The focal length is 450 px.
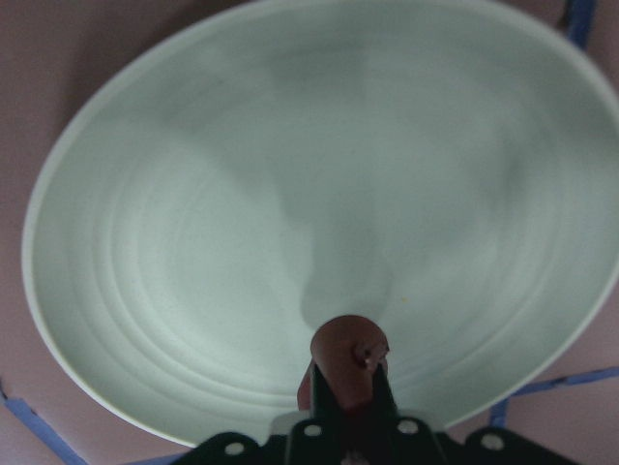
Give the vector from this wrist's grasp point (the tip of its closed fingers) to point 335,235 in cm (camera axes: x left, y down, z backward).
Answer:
(0.3, -5.7, -2.1)

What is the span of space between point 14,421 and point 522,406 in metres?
0.301

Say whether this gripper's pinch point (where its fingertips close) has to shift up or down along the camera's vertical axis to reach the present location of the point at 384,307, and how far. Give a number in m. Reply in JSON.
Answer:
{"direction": "up", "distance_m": 0.025}

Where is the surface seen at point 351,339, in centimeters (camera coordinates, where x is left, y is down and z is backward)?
(-1.3, 3.5, -14.9)

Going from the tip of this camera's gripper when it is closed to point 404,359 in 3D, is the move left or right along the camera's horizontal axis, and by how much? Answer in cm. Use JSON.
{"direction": "right", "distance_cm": 3.2}

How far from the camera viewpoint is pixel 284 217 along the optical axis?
17.6 cm

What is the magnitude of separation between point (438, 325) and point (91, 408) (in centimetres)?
18.9

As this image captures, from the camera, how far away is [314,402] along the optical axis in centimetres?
13.2

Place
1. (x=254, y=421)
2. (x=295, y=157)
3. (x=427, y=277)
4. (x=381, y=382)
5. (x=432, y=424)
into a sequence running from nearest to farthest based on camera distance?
(x=432, y=424)
(x=381, y=382)
(x=295, y=157)
(x=427, y=277)
(x=254, y=421)

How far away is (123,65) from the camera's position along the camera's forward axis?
170 mm

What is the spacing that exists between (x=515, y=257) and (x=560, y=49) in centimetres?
8.9

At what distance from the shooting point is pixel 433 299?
7.98 inches

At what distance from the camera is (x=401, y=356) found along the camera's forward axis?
21.4 cm

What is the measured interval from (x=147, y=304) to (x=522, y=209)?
0.515 feet

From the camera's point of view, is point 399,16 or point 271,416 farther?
point 271,416

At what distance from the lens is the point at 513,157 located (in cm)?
16.9

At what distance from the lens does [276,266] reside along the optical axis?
187 millimetres

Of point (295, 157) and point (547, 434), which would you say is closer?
point (295, 157)

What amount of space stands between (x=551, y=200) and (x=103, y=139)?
0.538 ft

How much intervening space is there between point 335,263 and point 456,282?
0.186 ft

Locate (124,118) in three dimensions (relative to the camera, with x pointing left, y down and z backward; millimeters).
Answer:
(58, -36, -139)

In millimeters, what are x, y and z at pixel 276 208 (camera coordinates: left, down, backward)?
(14, -10, -174)

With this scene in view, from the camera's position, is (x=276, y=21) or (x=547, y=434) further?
(x=547, y=434)

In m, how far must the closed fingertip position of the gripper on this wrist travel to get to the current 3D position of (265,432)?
0.083

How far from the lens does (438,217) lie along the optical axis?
185 mm

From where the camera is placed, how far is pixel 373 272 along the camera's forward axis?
0.193m

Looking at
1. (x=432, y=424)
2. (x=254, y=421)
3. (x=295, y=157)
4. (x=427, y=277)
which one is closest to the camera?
(x=432, y=424)
